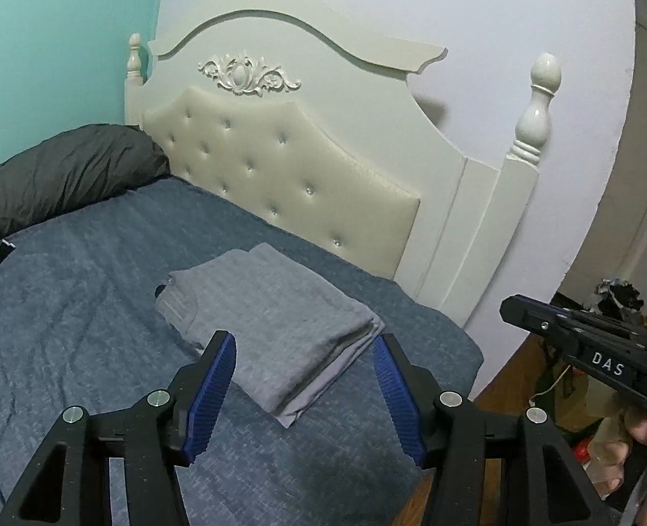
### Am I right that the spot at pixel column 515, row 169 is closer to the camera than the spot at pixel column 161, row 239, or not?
Yes

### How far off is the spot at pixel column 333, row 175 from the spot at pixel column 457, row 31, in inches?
About 17.6 inches

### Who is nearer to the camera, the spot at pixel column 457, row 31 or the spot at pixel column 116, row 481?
The spot at pixel column 116, row 481

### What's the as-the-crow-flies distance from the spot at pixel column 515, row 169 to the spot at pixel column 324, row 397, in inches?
About 19.9 inches

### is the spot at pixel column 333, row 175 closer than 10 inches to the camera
No

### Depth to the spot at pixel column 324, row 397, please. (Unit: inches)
About 17.8 inches

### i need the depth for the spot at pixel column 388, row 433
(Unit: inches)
About 16.3 inches

